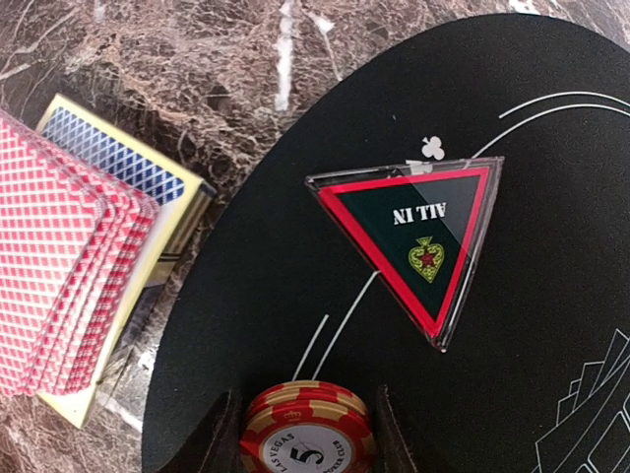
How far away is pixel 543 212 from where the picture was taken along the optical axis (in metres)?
0.112

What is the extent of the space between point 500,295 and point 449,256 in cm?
2.9

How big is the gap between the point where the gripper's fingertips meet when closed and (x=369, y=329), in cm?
3.2

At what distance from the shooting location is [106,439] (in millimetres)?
98

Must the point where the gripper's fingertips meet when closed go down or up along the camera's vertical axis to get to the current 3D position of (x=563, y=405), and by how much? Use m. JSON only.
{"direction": "down", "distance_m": 0.025}

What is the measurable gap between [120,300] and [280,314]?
0.158 feet

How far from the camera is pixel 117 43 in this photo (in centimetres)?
10.6

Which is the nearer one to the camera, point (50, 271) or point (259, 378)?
point (50, 271)

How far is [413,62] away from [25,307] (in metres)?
0.149

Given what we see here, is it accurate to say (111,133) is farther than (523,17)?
No

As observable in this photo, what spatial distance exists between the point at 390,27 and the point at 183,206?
4.10 inches

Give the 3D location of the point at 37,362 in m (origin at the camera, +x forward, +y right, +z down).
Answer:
(0.067, -0.072, 0.034)

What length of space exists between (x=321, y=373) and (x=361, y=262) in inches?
1.51

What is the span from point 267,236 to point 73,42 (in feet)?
0.399

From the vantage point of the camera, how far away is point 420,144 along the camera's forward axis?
10.9 cm

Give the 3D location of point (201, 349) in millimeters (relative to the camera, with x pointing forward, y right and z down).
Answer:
(101, -34, 36)

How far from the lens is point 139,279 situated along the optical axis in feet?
0.274

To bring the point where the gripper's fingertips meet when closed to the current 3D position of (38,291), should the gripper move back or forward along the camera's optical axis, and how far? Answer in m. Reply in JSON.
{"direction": "back", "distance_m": 0.027}

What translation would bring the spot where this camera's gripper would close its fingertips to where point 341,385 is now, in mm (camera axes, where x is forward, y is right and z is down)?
(10, 11, -3)

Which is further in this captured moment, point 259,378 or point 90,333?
point 259,378

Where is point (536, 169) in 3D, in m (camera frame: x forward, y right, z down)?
(0.113, 0.093, -0.027)

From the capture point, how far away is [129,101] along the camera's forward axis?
0.346ft

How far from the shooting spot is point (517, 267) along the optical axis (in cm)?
11.0

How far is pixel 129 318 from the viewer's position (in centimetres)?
8.6

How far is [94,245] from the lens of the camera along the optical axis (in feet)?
0.230
